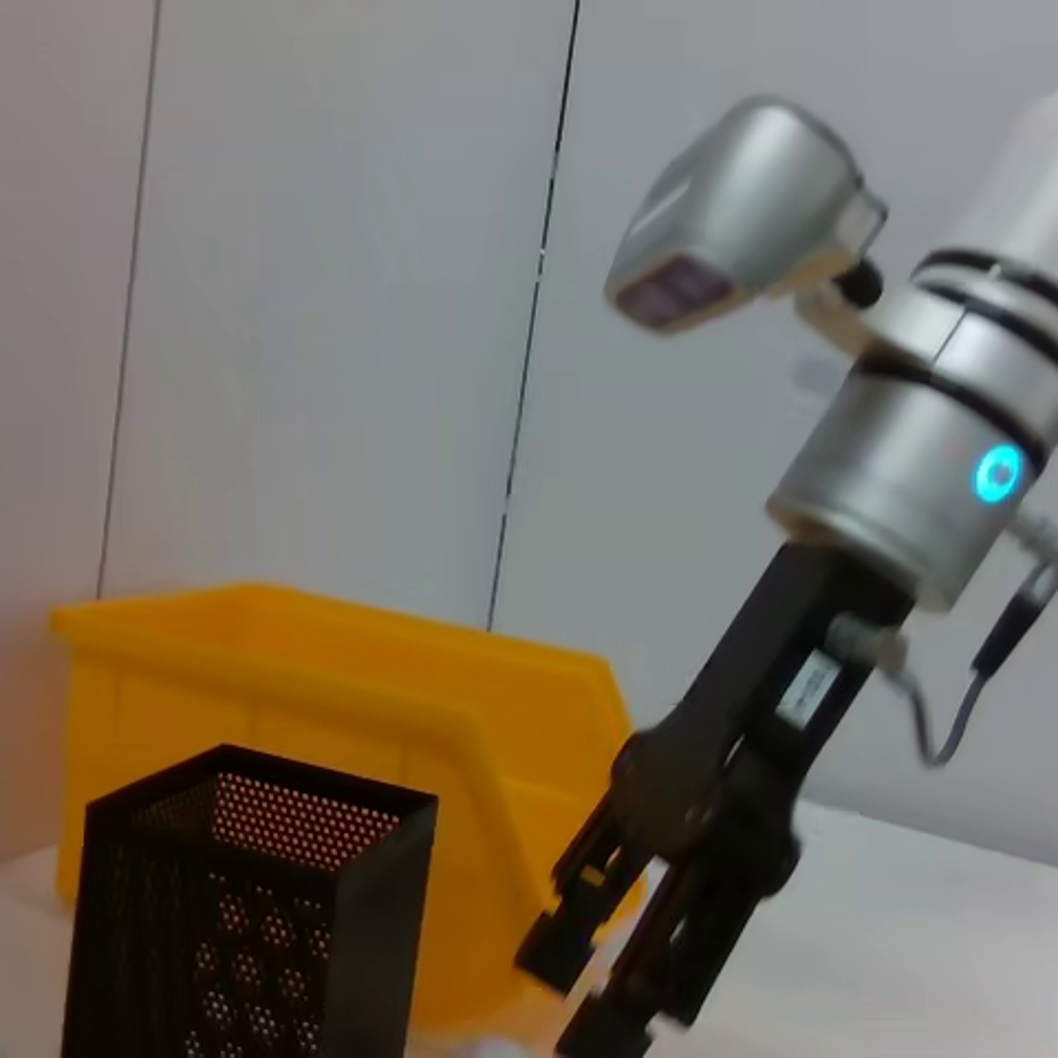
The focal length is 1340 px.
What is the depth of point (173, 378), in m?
0.614
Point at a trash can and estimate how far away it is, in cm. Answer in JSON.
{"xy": [325, 684], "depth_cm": 46.4}
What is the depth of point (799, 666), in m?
0.349
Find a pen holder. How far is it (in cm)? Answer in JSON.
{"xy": [241, 926], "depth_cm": 32.7}
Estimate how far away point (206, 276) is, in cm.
62.3
